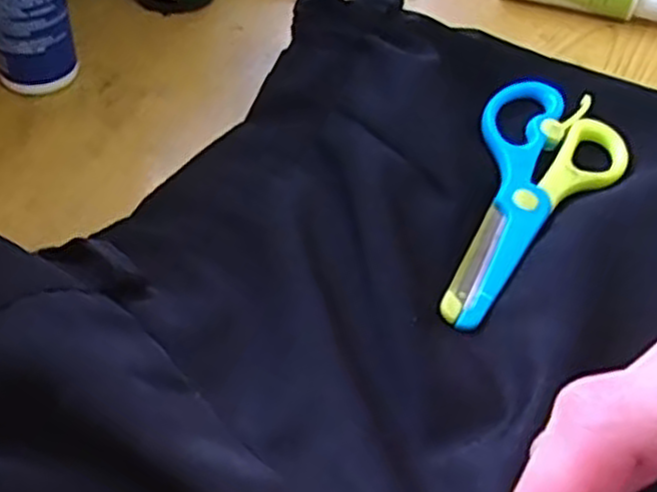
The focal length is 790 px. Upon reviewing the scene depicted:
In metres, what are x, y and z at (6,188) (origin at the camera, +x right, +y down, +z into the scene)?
(-0.127, -0.023, 0.307)

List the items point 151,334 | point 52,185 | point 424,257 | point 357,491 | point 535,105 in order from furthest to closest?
point 535,105, point 52,185, point 424,257, point 151,334, point 357,491

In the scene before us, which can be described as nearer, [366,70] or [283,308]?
[283,308]

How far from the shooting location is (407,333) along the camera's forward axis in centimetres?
25.2

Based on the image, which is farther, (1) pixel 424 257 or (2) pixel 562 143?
(2) pixel 562 143

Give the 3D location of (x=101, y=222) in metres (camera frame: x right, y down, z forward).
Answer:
(-0.085, -0.009, 0.295)

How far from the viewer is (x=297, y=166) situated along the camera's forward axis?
303 millimetres

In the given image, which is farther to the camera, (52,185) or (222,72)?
(222,72)

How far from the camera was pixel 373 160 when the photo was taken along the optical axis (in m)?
0.29

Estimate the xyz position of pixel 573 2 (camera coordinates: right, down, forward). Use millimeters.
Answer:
(132, -131, 419)

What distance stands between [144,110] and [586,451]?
249 mm

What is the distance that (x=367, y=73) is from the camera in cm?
31.0

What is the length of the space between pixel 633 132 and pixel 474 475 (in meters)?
0.18

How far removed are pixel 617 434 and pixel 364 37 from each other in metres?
0.21

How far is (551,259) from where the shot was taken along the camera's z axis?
0.29 m

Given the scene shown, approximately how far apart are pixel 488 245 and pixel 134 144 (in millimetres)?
151

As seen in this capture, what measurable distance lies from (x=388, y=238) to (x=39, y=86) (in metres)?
0.18

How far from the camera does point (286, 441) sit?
220 mm

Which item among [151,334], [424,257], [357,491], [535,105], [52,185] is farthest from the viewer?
[535,105]

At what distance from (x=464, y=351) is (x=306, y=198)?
0.257 ft

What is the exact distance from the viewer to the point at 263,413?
226 mm

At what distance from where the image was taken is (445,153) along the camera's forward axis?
0.973 feet

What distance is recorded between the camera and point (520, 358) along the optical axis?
25.7cm
